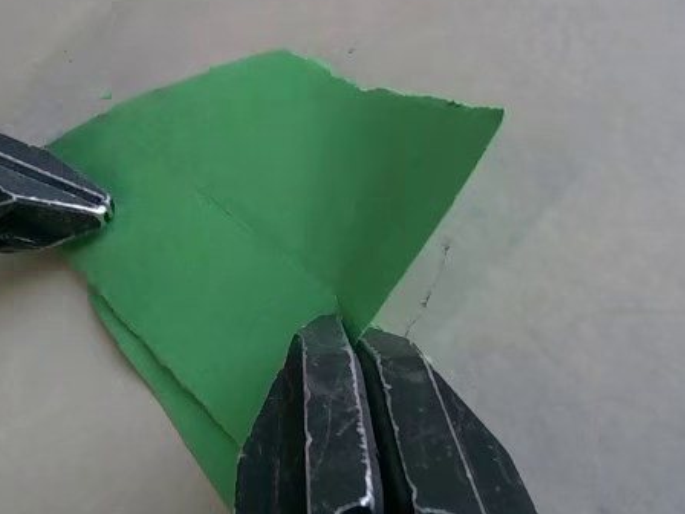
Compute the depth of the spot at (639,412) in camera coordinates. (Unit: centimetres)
9.2 centimetres
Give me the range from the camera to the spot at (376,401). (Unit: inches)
2.9 inches
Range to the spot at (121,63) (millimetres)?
182 millimetres
